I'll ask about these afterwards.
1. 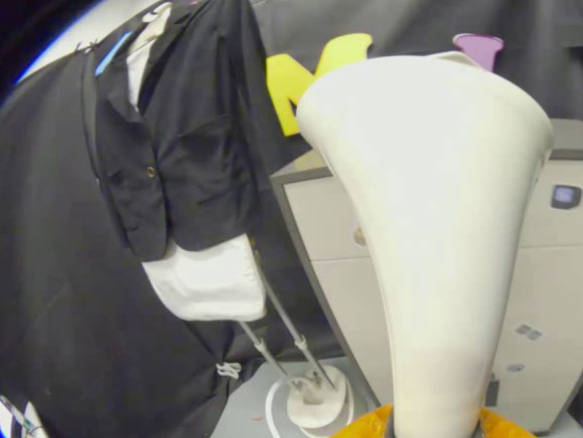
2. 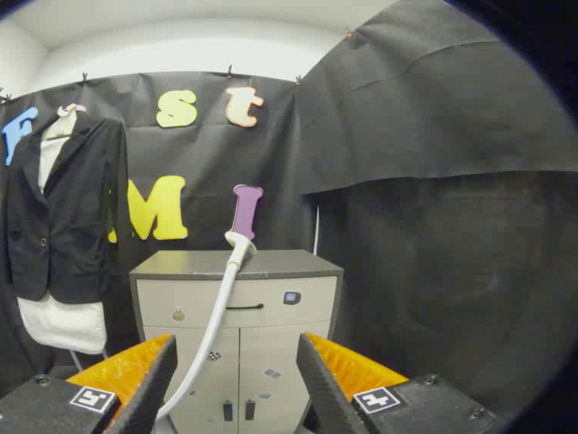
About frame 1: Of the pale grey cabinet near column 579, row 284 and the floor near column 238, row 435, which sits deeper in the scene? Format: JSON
{"value": "floor"}
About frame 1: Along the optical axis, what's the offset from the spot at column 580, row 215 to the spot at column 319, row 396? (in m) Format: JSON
{"value_m": 0.722}
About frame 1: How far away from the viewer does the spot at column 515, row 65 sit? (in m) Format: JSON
{"value_m": 0.634}
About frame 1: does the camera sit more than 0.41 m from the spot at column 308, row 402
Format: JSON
{"value": true}
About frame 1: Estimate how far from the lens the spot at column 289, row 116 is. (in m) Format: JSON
{"value_m": 0.900}
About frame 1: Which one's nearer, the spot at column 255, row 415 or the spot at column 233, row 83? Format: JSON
{"value": "spot at column 233, row 83"}
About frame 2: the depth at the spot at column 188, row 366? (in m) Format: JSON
{"value_m": 0.474}
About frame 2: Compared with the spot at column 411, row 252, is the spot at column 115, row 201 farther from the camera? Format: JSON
{"value": false}
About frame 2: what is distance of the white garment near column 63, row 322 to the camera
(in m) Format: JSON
{"value_m": 0.369}
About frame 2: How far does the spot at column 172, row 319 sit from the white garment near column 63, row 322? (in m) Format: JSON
{"value_m": 0.326}
